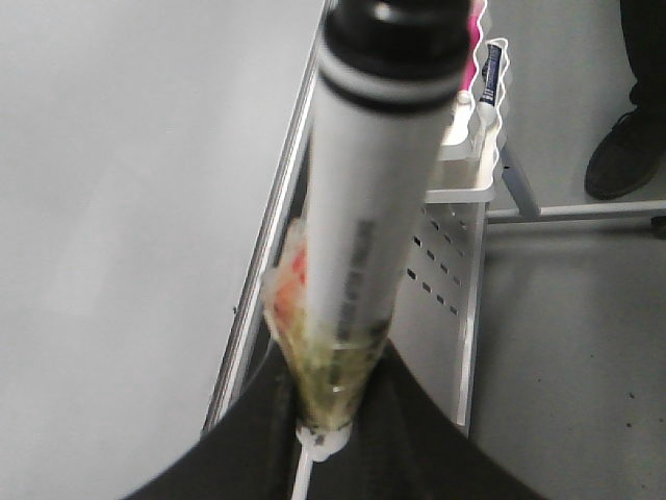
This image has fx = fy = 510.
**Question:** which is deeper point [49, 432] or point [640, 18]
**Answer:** point [640, 18]

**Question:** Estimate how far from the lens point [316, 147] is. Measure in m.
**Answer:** 0.060 meters

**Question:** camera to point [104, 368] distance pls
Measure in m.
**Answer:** 0.238 meters

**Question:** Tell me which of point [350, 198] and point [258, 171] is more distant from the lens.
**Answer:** point [258, 171]

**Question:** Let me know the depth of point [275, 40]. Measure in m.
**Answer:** 0.355 meters

